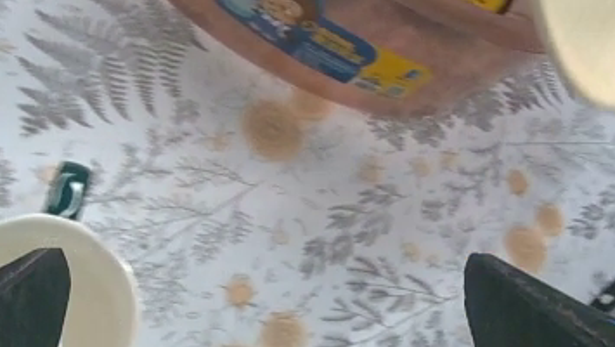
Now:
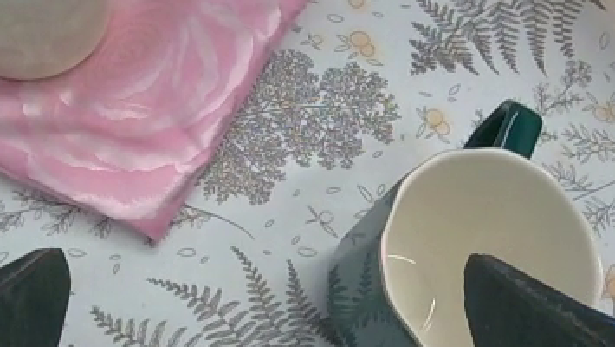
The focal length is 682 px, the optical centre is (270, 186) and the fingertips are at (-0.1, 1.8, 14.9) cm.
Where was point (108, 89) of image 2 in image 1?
out of view
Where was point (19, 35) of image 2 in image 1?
out of view
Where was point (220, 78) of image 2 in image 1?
out of view
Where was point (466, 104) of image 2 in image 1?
[83, 157]
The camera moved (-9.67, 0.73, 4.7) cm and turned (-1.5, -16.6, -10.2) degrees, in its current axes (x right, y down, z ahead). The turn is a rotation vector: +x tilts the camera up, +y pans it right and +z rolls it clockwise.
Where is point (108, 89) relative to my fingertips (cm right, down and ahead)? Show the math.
In image 1: out of view, so can't triangulate
Estimated depth ≈ 33.5 cm
Right of the camera = (x − centre x) × depth / focal length = (108 − 270) × 33.5 / 682 = -8.0 cm
Down from the camera = (y − centre y) × depth / focal length = (89 − 186) × 33.5 / 682 = -4.8 cm
From the fingertips = (right, down, depth) − fingertips = (-8.0, -4.8, 33.5) − (-0.1, 1.8, 14.9) = (-7.9, -6.6, 18.6) cm
Between the fingers? no
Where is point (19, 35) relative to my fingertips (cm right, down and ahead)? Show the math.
In image 1: out of view, so can't triangulate
Estimated depth ≈ 28.9 cm
Right of the camera = (x − centre x) × depth / focal length = (19 − 270) × 28.9 / 682 = -10.6 cm
Down from the camera = (y − centre y) × depth / focal length = (35 − 186) × 28.9 / 682 = -6.4 cm
From the fingertips = (right, down, depth) − fingertips = (-10.6, -6.4, 28.9) − (-0.1, 1.8, 14.9) = (-10.5, -8.2, 14.0) cm
Between the fingers? no
